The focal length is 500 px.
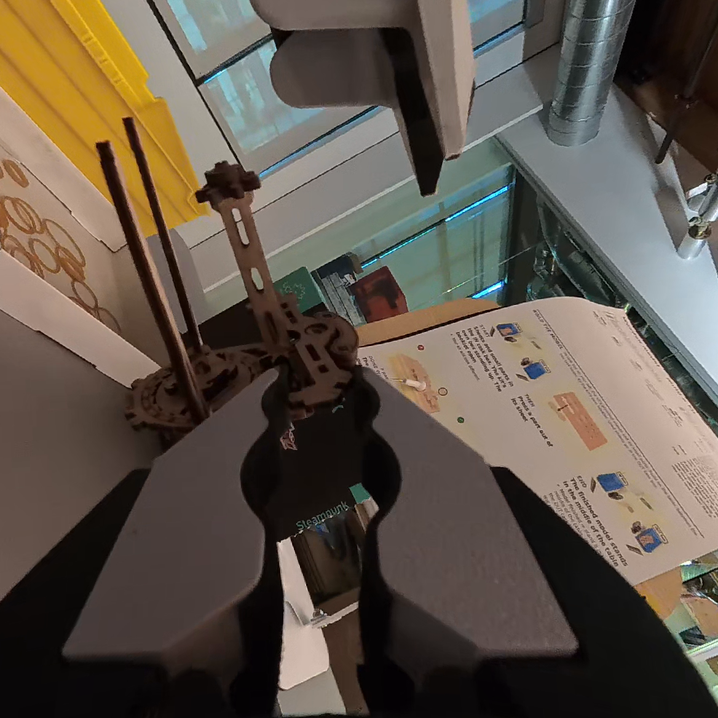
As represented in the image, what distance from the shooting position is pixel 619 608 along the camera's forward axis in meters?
0.068

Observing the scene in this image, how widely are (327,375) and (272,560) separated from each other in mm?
76

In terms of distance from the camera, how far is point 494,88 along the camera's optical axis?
142.18 inches

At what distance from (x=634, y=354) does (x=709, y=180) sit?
2890 mm

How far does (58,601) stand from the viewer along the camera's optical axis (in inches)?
2.52

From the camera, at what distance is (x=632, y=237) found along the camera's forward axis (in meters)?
3.065

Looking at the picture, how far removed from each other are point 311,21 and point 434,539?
150 millimetres

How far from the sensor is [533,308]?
54.8 cm

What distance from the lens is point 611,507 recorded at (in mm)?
425

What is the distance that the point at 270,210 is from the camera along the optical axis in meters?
3.621

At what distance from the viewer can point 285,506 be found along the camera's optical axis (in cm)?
34.6

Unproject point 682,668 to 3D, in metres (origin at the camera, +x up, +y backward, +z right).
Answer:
(-0.039, -0.061, 0.040)

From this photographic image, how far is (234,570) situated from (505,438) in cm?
41.5

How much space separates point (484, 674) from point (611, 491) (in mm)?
431

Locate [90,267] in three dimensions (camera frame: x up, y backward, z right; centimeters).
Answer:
(7.8, -43.1, -23.7)

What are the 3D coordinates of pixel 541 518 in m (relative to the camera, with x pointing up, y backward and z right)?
(-0.027, -0.083, 0.030)

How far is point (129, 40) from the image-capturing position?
253.6 cm
